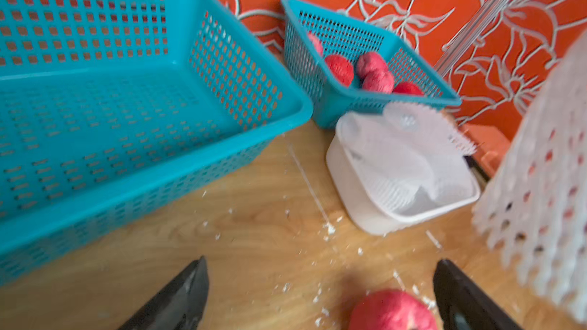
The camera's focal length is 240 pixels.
For the blue basket at (x=131, y=95) versus the bare red apple at (x=392, y=328), the item nearer the tool tip is the bare red apple.
